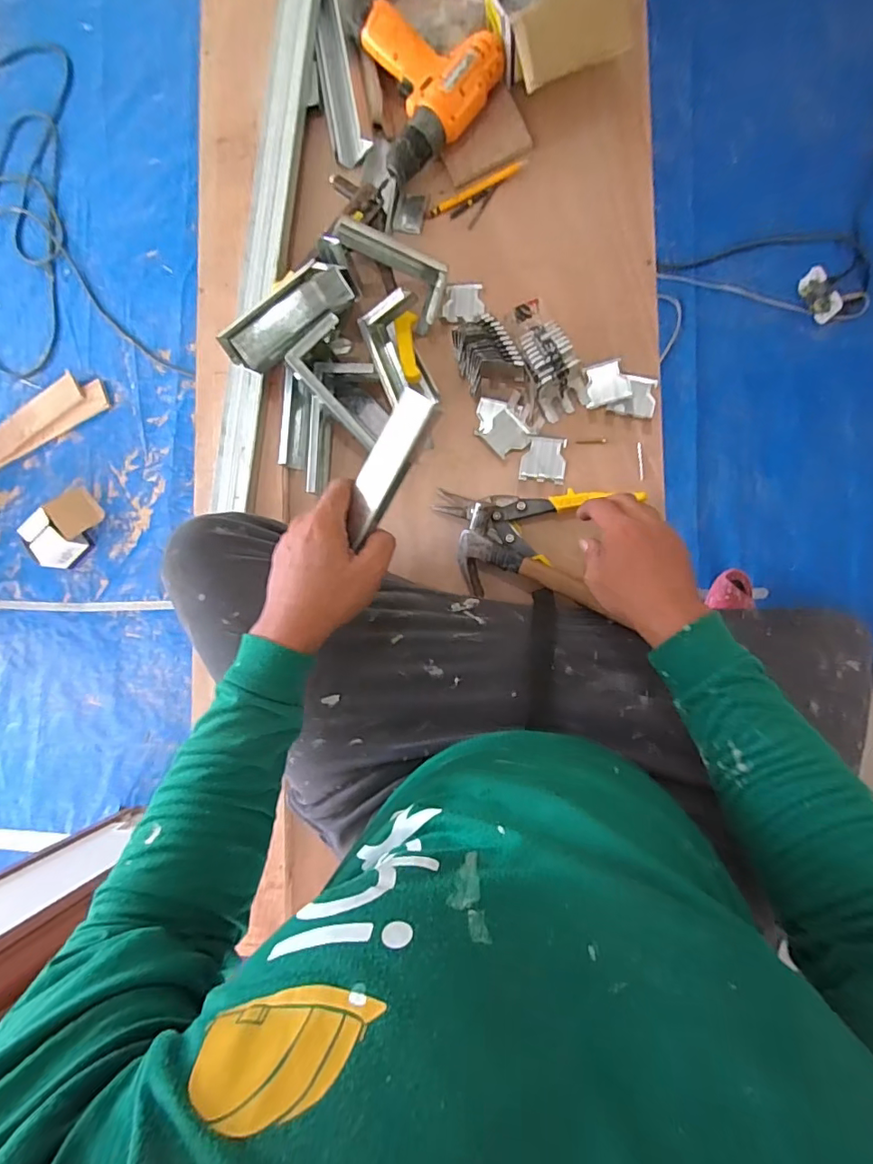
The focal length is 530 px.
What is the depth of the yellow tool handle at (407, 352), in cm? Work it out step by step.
Opposite edges: (403, 312), (410, 384)
True size ≈ 8.8 cm
Size in the image = sqrt((410 - 403)^2 + (384 - 312)^2) = 72 px
Depth = focal length * true size / size in the image = 530 * 8.8 / 72 = 64.8 cm
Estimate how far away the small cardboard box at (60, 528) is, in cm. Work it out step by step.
Opposite edges: (32, 557), (95, 499)
True size ≈ 24.5 cm
Size in the image = sqrt((95 - 32)^2 + (557 - 499)^2) = 86 px
Depth = focal length * true size / size in the image = 530 * 24.5 / 86 = 151.0 cm
